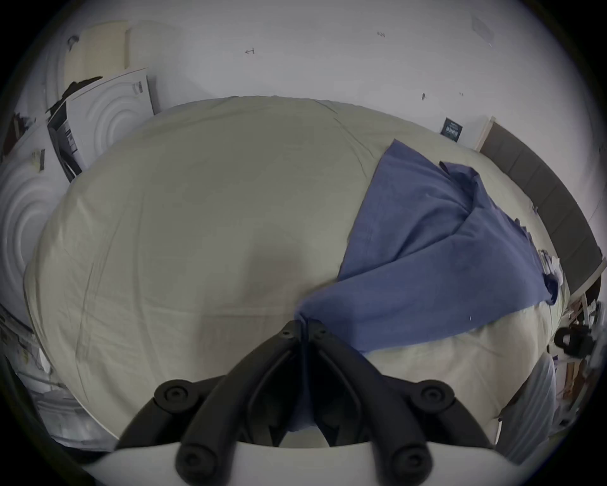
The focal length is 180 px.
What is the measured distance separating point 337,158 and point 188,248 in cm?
24.8

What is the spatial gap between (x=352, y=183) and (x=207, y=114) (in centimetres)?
54.6

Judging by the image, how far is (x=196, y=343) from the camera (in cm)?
10.7

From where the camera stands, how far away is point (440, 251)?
0.151 m

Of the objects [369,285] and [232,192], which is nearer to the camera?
[369,285]

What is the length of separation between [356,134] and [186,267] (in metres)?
0.418

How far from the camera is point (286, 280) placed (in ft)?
0.474

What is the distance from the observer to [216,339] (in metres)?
0.111

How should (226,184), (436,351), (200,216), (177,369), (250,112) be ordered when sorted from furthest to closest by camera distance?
(250,112) > (226,184) > (200,216) > (436,351) > (177,369)

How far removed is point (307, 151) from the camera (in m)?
0.272

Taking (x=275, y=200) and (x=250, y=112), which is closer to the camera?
(x=275, y=200)

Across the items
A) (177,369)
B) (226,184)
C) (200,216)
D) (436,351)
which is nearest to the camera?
(177,369)

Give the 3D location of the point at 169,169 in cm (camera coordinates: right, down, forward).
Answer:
(-22.2, -12.4, 22.7)

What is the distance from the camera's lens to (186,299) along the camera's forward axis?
0.125 metres

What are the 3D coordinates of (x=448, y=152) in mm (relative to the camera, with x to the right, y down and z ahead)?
(515, -324, 447)

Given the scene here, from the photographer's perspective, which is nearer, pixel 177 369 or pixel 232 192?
pixel 177 369

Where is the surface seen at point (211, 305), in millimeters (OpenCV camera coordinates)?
(-74, 49, 125)

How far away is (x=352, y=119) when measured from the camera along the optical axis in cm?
44.5

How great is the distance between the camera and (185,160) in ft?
0.788

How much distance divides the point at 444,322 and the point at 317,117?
20.61 inches

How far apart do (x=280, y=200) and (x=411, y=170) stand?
23.5 cm

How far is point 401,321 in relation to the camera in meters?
0.121

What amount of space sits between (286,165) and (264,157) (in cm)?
4.3
